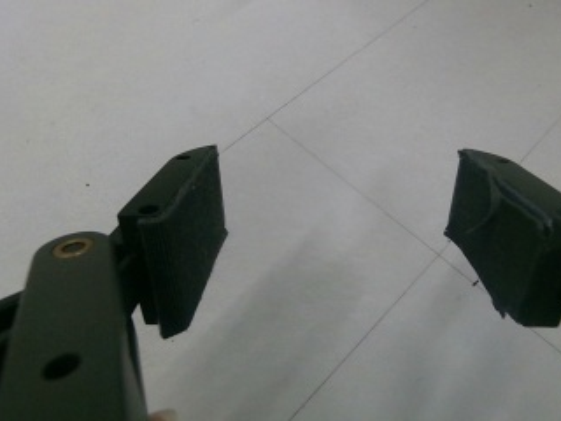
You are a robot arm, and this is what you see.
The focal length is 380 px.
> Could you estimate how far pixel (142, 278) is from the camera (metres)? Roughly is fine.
0.08m
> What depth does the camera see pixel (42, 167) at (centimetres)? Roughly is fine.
17cm
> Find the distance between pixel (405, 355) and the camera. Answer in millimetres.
116mm
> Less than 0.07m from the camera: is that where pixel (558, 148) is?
no
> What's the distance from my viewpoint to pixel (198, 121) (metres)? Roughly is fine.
0.17m
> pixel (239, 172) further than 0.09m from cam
yes
